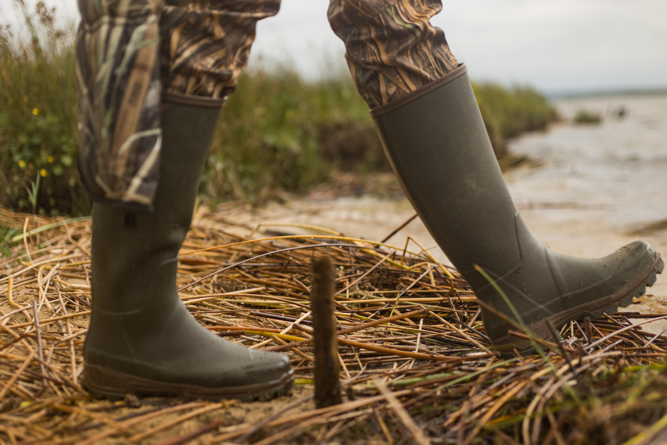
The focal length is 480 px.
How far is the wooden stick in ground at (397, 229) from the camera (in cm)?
168.3
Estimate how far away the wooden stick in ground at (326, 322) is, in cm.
84.4
